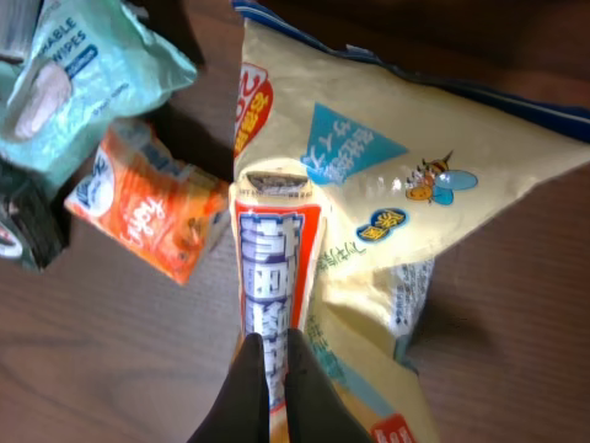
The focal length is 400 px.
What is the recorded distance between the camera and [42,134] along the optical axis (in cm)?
17.2

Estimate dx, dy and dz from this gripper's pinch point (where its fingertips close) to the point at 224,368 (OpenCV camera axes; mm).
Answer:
(-37, 57, 150)

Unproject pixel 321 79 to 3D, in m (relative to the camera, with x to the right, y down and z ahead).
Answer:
(0.008, -0.045, 0.129)

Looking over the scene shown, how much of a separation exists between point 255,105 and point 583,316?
0.186m

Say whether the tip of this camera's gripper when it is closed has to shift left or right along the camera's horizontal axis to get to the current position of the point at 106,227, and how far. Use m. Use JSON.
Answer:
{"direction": "left", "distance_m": 0.081}

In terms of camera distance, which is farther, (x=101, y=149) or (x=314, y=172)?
(x=101, y=149)

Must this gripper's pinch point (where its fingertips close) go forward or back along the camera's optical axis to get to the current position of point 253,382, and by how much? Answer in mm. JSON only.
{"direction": "back", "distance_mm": 25}

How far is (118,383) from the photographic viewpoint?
26.4cm

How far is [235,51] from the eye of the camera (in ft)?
0.602

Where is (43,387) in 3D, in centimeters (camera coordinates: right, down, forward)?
(-18.5, 12.2, 27.8)

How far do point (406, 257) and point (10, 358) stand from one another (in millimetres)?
294

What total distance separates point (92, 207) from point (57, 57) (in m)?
0.065

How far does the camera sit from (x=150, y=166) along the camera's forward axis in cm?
17.6

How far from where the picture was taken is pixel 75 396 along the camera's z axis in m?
0.276

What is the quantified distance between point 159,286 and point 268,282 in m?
0.121

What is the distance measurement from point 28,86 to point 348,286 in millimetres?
166

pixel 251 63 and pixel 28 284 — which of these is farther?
pixel 28 284

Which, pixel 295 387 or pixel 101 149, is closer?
pixel 295 387

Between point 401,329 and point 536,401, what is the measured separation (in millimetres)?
95

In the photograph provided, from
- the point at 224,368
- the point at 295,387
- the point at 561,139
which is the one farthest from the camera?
the point at 224,368

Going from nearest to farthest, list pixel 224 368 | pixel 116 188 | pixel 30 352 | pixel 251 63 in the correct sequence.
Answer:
pixel 251 63 → pixel 116 188 → pixel 224 368 → pixel 30 352

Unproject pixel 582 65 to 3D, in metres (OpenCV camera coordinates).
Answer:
(0.114, -0.062, 0.167)

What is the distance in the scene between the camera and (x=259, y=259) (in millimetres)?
135

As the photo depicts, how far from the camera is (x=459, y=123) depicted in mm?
117

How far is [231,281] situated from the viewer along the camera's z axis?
0.734 feet

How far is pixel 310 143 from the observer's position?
4.90 inches

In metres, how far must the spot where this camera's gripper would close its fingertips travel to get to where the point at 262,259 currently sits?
0.046
